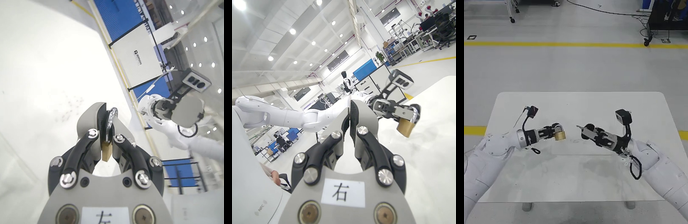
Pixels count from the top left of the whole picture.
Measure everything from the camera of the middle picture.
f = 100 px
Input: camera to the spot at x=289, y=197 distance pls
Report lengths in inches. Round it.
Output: 13 in
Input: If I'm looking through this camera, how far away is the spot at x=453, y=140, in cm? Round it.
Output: 26 cm
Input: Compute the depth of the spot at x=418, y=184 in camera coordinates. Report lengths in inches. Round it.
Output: 10 in
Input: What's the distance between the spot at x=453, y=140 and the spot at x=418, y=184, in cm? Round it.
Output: 15 cm
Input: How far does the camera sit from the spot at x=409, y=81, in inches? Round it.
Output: 11 in
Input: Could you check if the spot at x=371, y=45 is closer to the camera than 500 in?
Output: yes
